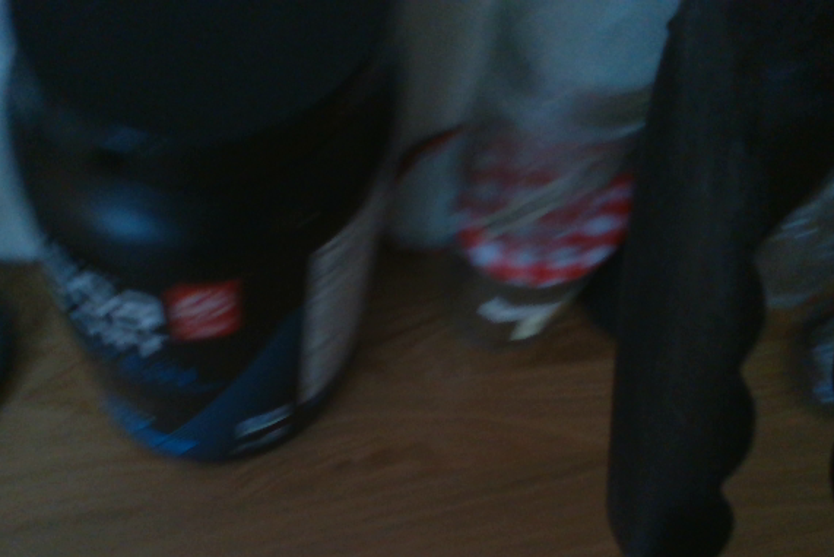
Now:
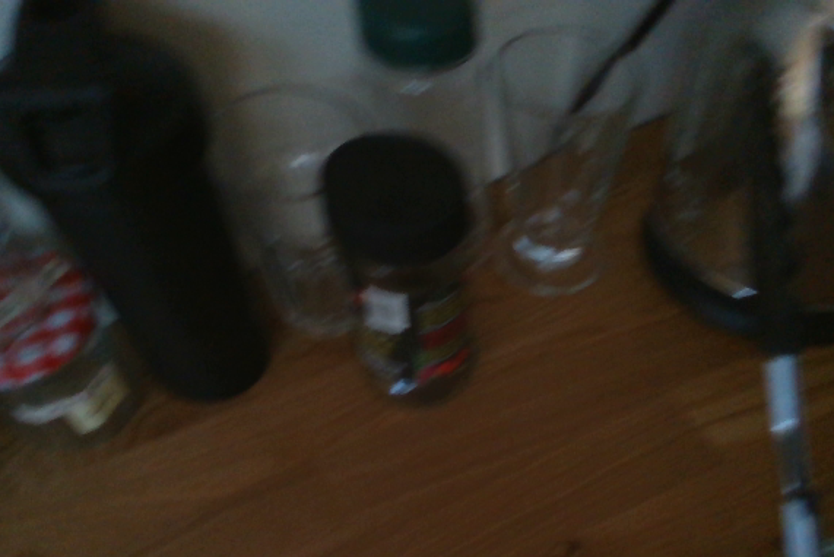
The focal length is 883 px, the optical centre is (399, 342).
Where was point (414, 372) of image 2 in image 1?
out of view
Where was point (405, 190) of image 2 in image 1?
out of view
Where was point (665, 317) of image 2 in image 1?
out of view
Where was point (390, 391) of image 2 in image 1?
out of view
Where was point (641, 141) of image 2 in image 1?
out of view
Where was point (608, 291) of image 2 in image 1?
out of view
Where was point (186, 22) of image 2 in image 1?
out of view
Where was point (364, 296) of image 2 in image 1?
out of view
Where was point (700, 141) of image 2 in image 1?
out of view
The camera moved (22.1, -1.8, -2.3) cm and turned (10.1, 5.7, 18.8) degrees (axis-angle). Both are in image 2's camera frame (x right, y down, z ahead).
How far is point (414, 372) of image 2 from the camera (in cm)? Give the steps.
In image 1: out of view, so can't triangulate
Depth ≈ 44.5 cm
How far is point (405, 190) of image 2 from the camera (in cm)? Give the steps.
In image 1: out of view, so can't triangulate
Depth ≈ 35.9 cm
